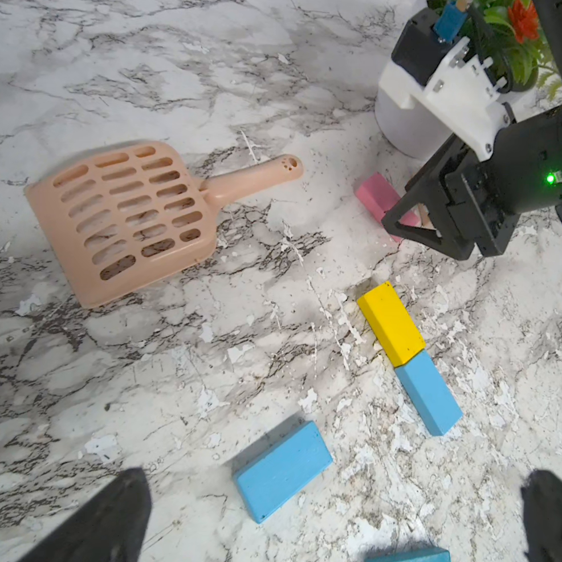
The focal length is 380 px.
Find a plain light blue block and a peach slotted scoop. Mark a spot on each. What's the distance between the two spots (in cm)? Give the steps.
Plain light blue block: at (280, 472), depth ≈ 23.9 cm
Peach slotted scoop: at (125, 214), depth ≈ 24.5 cm
Gap in the image plane ≈ 18.2 cm
Depth gap = 24.5 - 23.9 = 0.6 cm
Distance = √(gap in the image plane² + depth gap²) = √(18.2² + 0.6²) = 18.2 cm
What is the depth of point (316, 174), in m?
0.352
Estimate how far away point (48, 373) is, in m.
0.219
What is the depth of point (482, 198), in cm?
24.2
